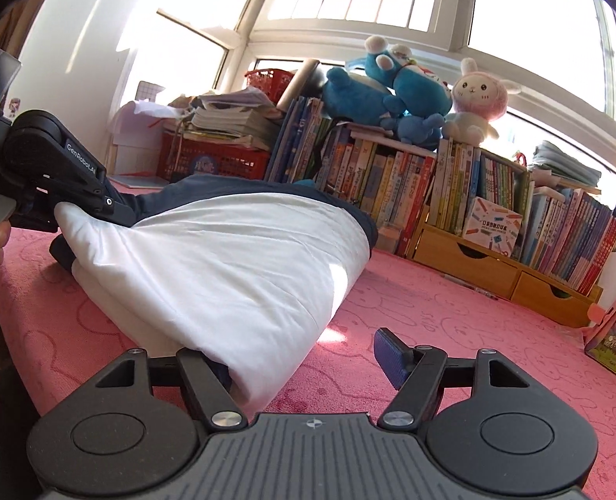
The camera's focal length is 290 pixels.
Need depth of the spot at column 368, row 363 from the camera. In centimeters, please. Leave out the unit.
20.0
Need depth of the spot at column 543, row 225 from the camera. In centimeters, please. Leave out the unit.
48.3
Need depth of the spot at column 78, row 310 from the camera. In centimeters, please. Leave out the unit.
15.1
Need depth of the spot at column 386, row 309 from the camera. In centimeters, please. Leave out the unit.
31.3
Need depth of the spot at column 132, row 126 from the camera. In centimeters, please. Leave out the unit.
63.4
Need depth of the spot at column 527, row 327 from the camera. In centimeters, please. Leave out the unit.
38.1
